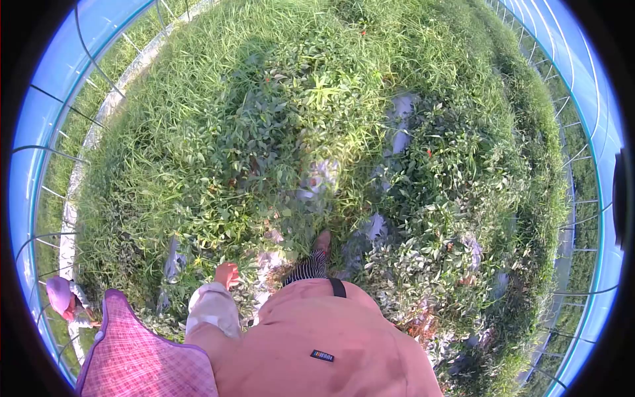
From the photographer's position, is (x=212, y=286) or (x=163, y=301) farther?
(x=163, y=301)

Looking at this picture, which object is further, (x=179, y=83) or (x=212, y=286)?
(x=179, y=83)

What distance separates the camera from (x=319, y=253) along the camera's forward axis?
1.209m

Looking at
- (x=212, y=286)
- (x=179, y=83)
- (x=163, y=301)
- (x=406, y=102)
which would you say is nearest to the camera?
(x=212, y=286)

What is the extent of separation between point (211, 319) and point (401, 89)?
1.922 meters

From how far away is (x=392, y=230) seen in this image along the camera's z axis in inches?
47.20

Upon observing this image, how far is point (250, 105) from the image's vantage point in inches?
45.72

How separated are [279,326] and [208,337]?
0.113 meters

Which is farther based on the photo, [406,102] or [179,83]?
[406,102]

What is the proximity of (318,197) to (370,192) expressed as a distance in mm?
337

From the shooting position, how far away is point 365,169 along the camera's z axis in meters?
1.330

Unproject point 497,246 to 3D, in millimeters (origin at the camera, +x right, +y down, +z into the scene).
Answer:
(1591, 415, 1241)

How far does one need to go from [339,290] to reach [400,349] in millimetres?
270

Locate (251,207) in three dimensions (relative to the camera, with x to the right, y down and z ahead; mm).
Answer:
(-361, 42, 1036)

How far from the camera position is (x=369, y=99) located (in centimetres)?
142.4

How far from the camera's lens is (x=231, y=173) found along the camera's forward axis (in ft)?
3.542

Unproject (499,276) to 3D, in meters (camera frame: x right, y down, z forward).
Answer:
(1.691, 0.720, 1.215)

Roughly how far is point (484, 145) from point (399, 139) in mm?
645

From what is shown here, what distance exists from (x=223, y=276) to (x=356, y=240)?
2.818ft

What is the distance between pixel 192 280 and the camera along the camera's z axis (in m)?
0.822

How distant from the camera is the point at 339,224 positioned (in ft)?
4.115

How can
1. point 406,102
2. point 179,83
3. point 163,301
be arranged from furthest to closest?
point 406,102, point 179,83, point 163,301

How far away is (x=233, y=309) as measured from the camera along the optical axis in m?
0.435
